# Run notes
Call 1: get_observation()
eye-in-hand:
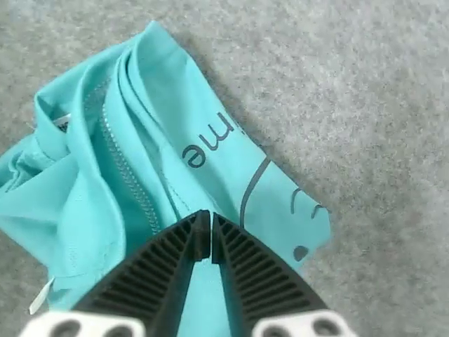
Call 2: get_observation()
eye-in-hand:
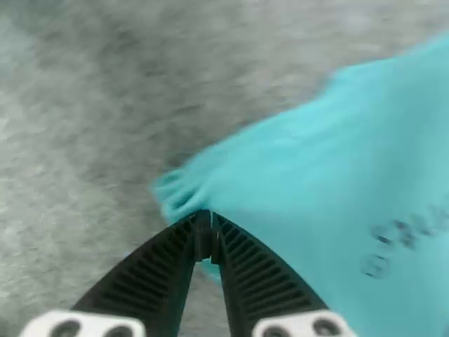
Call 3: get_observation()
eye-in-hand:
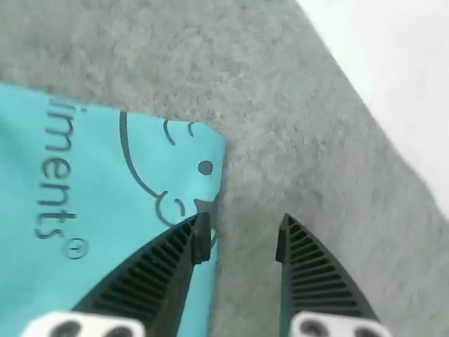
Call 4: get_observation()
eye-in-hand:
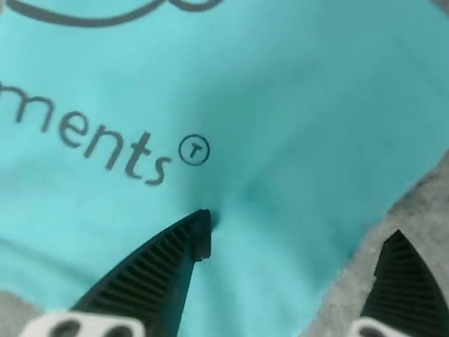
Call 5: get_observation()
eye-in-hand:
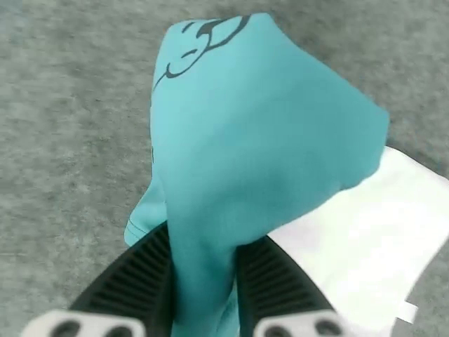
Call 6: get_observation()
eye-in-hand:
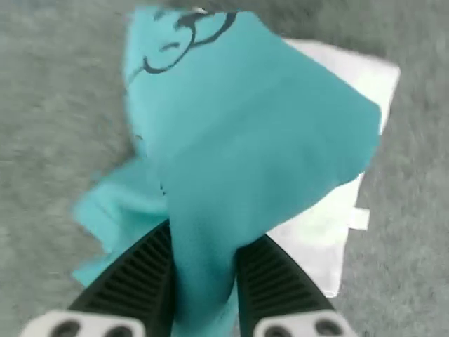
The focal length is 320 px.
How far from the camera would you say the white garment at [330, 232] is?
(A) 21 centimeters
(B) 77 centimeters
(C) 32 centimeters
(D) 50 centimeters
A

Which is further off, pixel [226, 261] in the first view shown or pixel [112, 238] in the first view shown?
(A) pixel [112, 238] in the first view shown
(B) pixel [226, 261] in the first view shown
A

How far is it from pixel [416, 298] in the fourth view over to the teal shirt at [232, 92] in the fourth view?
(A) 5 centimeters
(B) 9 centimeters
B

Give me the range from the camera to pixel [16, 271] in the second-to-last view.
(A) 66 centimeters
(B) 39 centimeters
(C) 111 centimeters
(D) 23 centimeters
D

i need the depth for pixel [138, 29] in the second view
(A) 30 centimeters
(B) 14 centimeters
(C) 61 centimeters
B

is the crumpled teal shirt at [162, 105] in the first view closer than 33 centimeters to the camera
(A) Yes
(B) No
A

